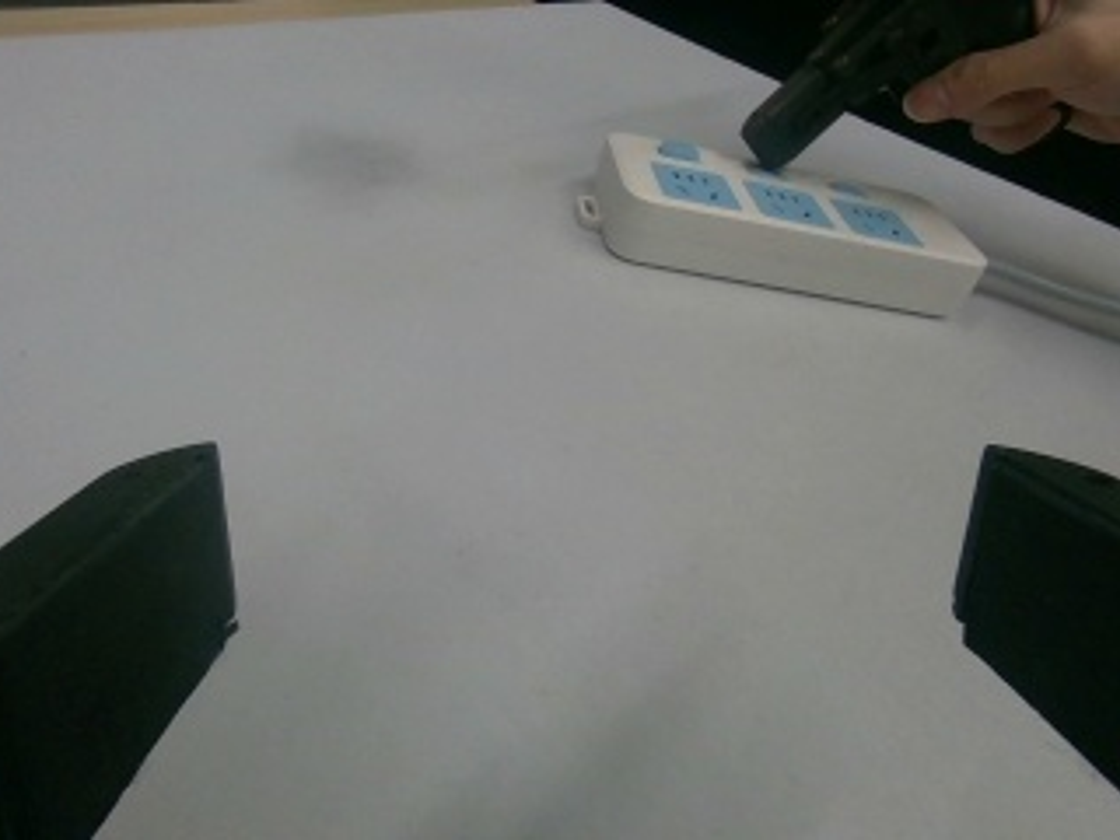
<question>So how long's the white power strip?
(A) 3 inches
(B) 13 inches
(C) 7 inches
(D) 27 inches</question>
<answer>C</answer>
